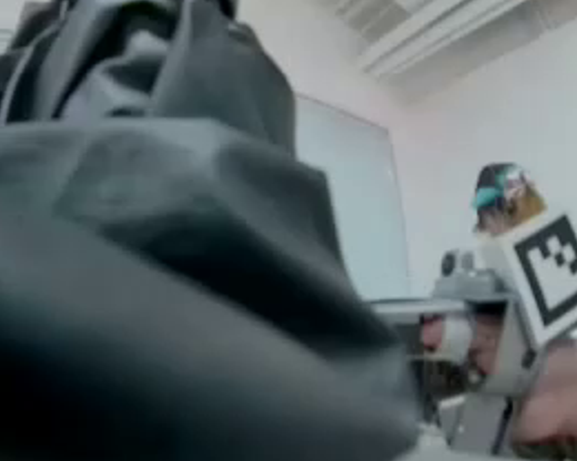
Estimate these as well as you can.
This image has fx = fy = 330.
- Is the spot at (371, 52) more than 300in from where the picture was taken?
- no
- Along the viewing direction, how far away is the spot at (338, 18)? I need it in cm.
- 298.8cm
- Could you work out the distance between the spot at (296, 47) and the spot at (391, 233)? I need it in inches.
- 60.0in
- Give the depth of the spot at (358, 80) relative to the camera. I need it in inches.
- 113.9in
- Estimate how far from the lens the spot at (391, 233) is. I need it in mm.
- 2753mm
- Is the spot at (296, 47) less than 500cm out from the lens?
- yes
